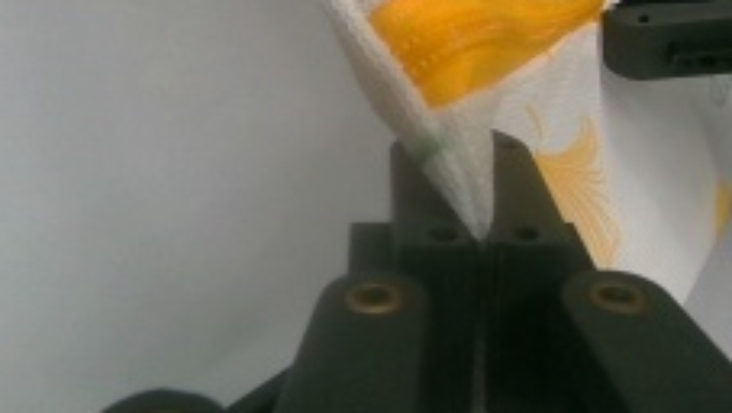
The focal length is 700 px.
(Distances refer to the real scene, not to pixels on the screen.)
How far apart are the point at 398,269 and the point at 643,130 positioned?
0.193 m

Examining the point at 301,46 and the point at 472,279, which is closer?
the point at 472,279

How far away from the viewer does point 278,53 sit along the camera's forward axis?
0.179 m

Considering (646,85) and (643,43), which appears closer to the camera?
(643,43)

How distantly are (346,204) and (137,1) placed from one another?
2.83 inches

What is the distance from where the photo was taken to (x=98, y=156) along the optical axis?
15.3 centimetres

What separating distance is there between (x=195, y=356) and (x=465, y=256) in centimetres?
9.6

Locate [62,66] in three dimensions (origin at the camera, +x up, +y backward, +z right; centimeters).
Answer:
(3.0, -15.0, -6.5)

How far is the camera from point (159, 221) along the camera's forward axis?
0.522 feet

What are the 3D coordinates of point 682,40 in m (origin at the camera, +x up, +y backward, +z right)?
(0.047, -0.192, 0.090)

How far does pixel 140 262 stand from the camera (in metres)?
0.156

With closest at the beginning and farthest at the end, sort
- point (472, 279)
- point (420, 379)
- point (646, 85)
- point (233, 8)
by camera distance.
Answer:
point (420, 379) < point (472, 279) < point (233, 8) < point (646, 85)

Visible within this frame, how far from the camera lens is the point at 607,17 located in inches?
7.85

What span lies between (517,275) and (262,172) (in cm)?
10.3

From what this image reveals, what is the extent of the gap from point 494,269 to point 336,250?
102 mm

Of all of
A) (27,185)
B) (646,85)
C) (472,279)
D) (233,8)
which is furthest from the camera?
(646,85)

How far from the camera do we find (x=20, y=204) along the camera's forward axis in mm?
144

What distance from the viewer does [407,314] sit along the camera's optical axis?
0.072 m

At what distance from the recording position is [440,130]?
9.7cm

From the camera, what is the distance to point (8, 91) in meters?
0.144

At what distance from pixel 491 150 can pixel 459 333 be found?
1.46 inches

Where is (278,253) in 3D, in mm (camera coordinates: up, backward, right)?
(-11, -174, -21)

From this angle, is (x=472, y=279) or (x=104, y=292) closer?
(x=472, y=279)
